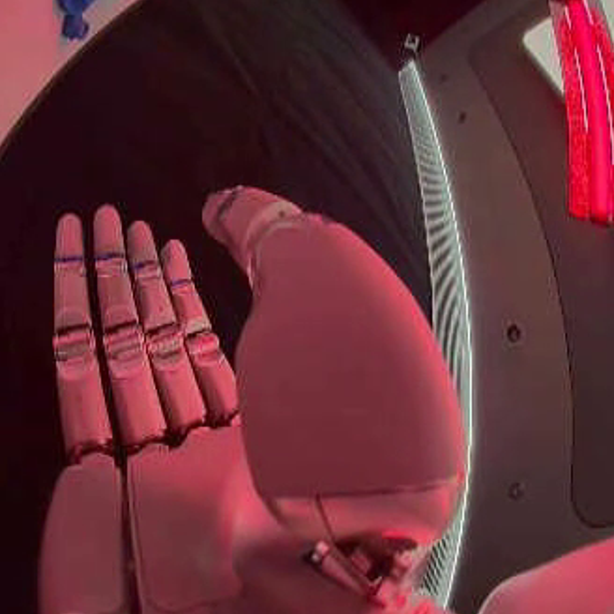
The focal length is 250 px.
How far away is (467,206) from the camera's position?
154.1 centimetres

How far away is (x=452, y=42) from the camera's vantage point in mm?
1652

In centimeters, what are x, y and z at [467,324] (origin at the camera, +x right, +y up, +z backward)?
(100.3, -10.6, -144.1)

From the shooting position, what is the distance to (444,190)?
1680 mm

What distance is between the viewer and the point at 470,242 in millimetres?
1496

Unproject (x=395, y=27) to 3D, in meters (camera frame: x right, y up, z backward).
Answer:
(0.993, 2.110, -1.802)

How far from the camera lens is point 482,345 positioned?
4.393ft

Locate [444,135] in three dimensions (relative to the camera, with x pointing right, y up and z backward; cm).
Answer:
(117.3, 106.4, -174.2)

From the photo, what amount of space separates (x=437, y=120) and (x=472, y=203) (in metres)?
0.763

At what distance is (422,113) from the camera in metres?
1.899

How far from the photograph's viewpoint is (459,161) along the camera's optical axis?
63.50 inches

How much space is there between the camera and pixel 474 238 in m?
1.476

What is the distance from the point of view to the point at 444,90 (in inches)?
68.61
